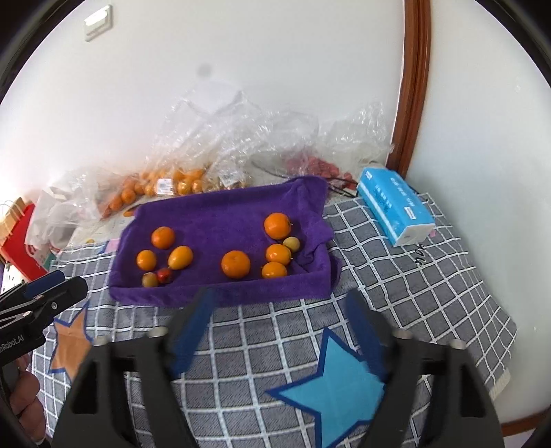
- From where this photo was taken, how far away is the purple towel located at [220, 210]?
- 39.4 cm.
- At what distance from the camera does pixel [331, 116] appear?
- 46.8 cm.
